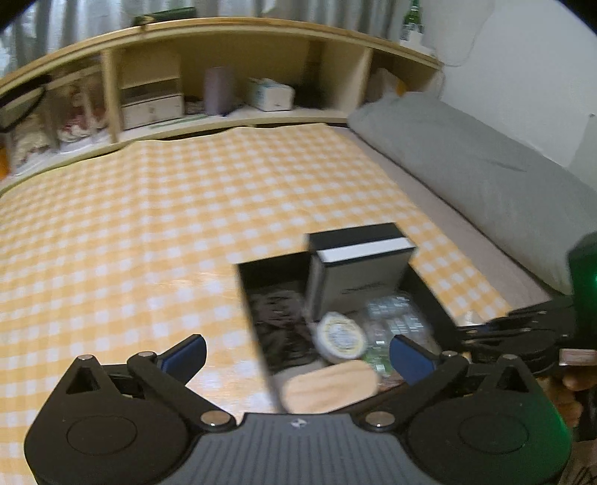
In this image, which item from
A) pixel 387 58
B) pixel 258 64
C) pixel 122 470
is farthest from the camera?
pixel 387 58

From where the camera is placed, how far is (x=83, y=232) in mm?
361

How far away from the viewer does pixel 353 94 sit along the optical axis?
73.6cm

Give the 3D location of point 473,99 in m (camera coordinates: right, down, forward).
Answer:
(0.609, -0.594, 0.670)

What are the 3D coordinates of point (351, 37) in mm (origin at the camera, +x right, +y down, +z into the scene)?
(153, -653, 555)

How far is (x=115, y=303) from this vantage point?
30.4 centimetres

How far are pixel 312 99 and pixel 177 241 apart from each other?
0.72m

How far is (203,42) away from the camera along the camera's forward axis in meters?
0.60

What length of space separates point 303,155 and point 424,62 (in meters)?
0.64

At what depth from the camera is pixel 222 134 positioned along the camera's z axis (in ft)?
2.00

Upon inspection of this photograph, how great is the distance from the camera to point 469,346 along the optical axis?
0.20 metres

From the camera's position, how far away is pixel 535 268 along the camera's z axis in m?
0.40

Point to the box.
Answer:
[246, 283]

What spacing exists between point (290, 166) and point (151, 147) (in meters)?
0.33

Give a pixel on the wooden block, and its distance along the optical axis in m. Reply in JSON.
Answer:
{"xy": [328, 384], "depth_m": 0.242}

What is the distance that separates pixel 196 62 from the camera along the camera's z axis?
632mm

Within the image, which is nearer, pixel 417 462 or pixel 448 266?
pixel 417 462

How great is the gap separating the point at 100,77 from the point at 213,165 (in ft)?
1.38

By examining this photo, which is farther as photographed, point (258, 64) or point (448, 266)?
point (258, 64)
